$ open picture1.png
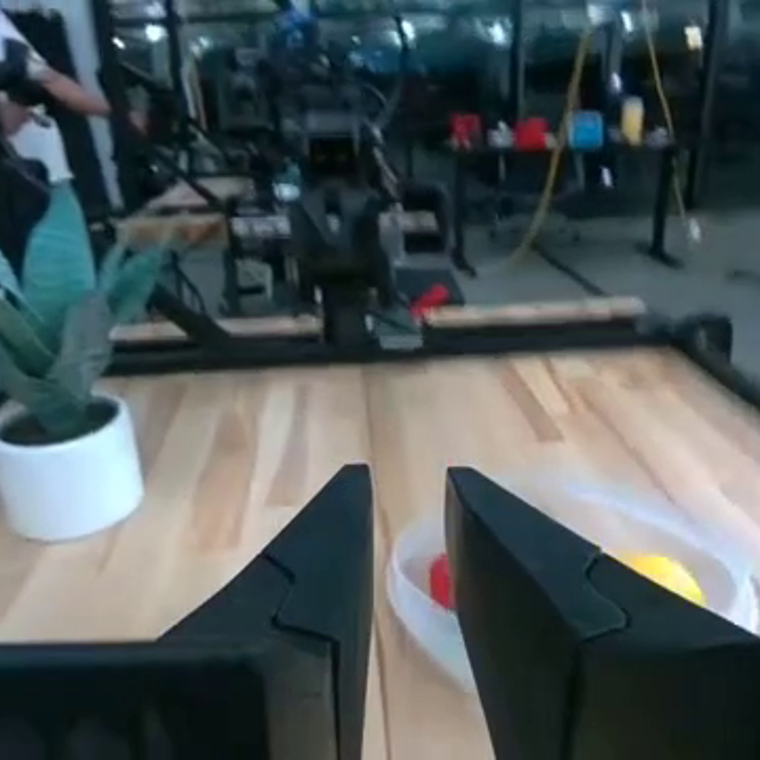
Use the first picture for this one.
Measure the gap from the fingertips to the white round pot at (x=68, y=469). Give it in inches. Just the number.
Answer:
16.3
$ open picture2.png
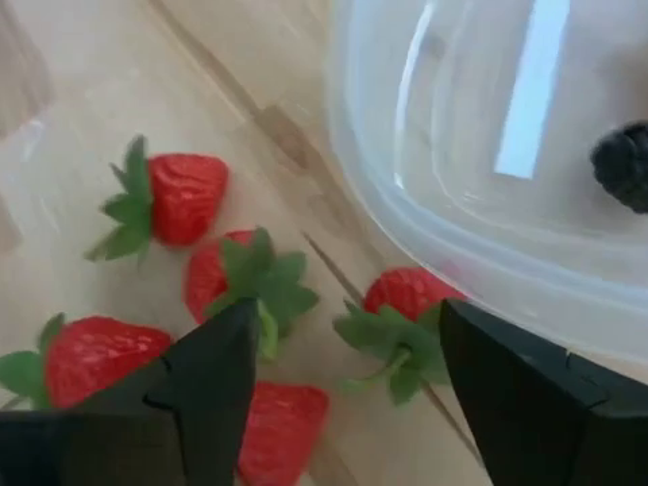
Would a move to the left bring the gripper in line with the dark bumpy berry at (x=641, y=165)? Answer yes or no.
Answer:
No
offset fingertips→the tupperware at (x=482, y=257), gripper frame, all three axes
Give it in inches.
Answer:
right by 1.6 / up by 0.1 / forward by 1.4
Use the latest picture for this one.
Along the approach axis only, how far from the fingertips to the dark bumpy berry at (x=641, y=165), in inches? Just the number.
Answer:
1.1
